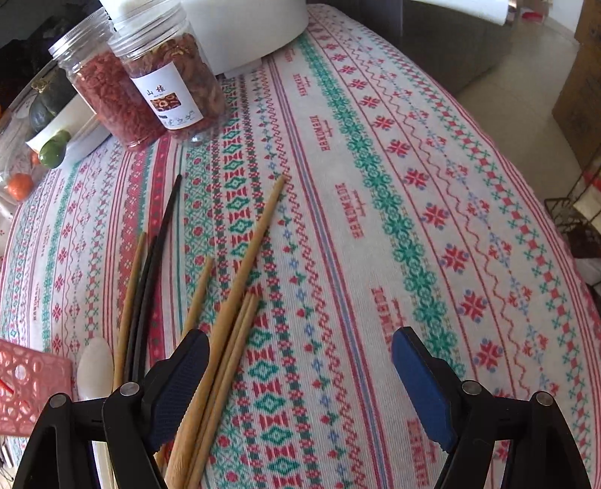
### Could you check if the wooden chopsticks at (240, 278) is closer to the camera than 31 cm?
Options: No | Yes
Yes

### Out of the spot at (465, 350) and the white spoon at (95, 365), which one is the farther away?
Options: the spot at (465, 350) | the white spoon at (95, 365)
the white spoon at (95, 365)

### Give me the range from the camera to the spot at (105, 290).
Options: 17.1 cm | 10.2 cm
17.1 cm

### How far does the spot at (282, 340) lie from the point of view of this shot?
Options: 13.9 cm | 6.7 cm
13.9 cm

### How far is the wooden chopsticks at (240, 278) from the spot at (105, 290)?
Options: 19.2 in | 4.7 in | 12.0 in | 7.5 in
4.7 in

